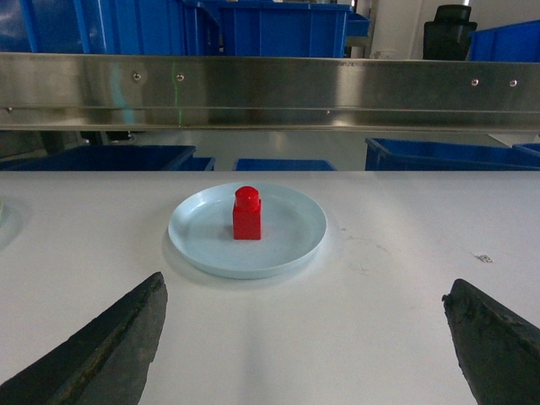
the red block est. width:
30 millimetres.
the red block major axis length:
63 millimetres.
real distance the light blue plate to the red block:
63 millimetres.
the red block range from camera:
371 millimetres.
